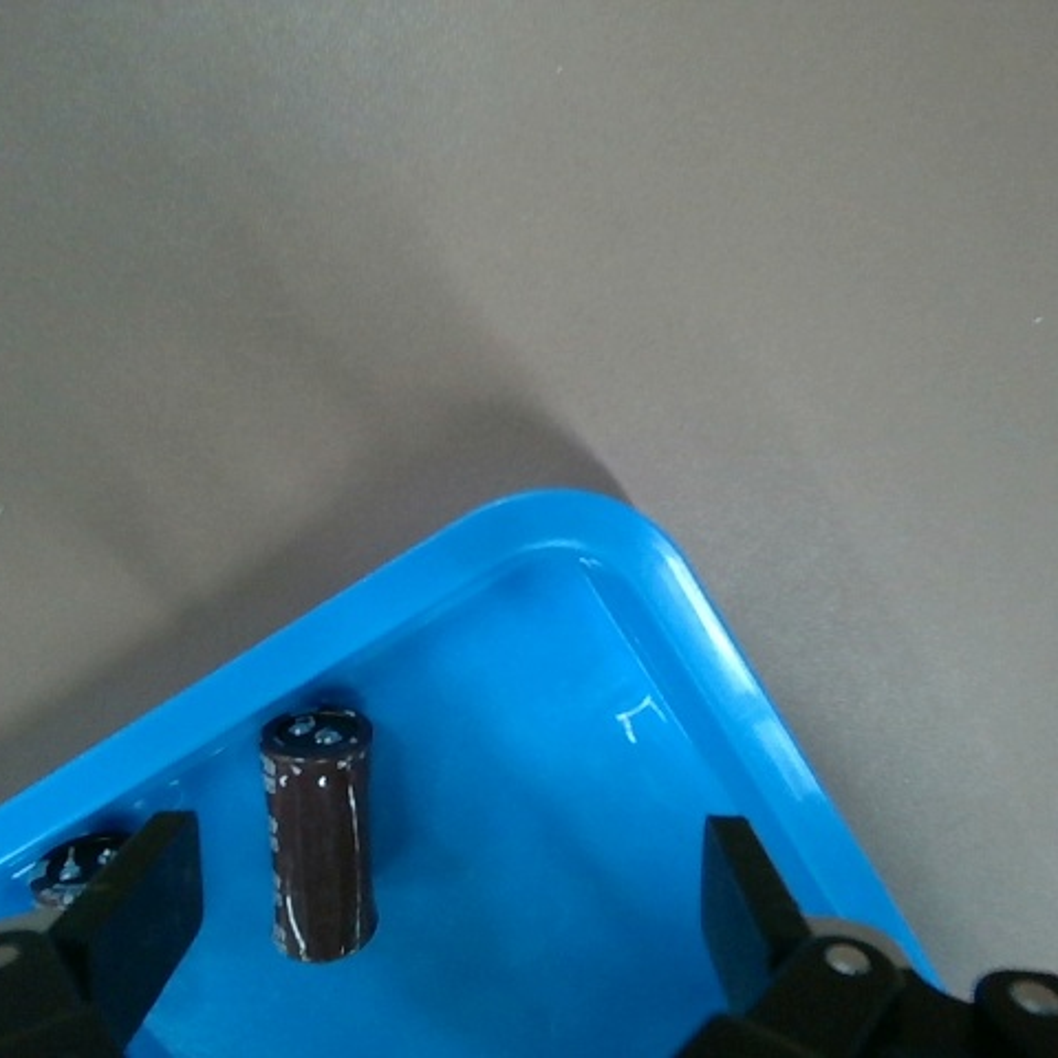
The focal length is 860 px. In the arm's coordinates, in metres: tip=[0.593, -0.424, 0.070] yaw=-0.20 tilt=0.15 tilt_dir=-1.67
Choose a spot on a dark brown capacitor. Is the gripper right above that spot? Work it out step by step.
Dark brown capacitor: at (314, 750)
Going straight down, the gripper lands at: (463, 699)
Offset right in the image ≈ -0.037 m
Offset up in the image ≈ -0.001 m
Image right, in the arm's axes = (cos(yaw), sin(yaw)) = (cos(-0.20), sin(-0.20)) = (0.980, -0.199)
Image up, in the arm's axes = (-sin(yaw), cos(yaw)) = (0.199, 0.980)
Move = offset right * image right + offset up * image up = -0.037 * (0.980, -0.199) + (-0.001) * (0.199, 0.980) = (-0.036, 0.006) m
Target = tip + move = (0.593, -0.424) + (-0.036, 0.006) = (0.557, -0.418) m
Length of the move = sqrt((-0.036)^2 + 0.006^2) = 0.036 m
Lined up (within 0.02 m)? 0.036 >= 0.02, so no
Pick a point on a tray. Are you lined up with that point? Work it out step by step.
Tray: at (549, 677)
Going straight down, the gripper lands at: (463, 699)
Offset right in the image ≈ 0.023 m
Offset up in the image ≈ 0.007 m
Image right, in the arm's axes = (cos(yaw), sin(yaw)) = (cos(-0.20), sin(-0.20)) = (0.980, -0.199)
Image up, in the arm's axes = (-sin(yaw), cos(yaw)) = (0.199, 0.980)
Move = offset right * image right + offset up * image up = 0.023 * (0.980, -0.199) + 0.007 * (0.199, 0.980) = (0.024, 0.002) m
Target = tip + move = (0.593, -0.424) + (0.024, 0.002) = (0.617, -0.422) m
Length of the move = sqrt(0.024^2 + 0.002^2) = 0.024 m
Lined up (within 0.02 m)? 0.024 >= 0.02, so no
